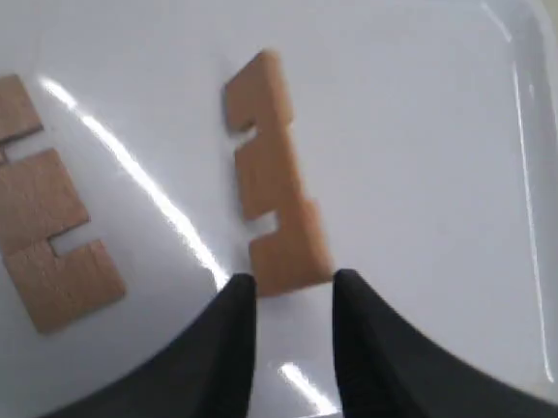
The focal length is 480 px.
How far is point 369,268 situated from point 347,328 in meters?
0.08

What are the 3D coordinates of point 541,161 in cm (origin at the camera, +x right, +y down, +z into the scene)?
(11.2, -2.0, 20.6)

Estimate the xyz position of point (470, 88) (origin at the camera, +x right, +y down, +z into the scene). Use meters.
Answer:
(0.084, -0.053, 0.209)

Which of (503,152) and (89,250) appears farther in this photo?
(503,152)

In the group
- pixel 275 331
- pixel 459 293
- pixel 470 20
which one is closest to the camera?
pixel 275 331

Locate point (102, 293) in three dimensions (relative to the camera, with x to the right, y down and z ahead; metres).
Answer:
(-0.053, 0.026, 0.145)

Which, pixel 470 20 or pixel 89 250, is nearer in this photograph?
pixel 89 250

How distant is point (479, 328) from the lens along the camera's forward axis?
0.19m

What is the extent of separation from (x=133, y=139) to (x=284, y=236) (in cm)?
6.1

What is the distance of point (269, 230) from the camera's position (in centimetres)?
16.8

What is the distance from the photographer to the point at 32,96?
0.15 metres

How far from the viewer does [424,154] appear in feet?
0.64

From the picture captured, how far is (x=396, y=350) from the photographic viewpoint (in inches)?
3.10

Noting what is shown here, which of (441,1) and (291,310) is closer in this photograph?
(291,310)

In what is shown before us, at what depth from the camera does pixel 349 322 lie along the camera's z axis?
0.10m

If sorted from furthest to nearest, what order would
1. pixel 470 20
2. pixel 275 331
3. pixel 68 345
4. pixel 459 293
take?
pixel 470 20 → pixel 459 293 → pixel 275 331 → pixel 68 345

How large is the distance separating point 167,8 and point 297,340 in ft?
0.42

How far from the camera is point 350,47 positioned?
0.20 m

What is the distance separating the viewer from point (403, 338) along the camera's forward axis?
0.08 meters

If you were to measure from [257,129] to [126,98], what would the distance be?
0.05 meters

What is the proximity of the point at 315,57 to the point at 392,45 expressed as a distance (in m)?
0.04

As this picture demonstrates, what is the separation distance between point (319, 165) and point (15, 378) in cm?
11.9

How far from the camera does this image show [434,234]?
191 millimetres
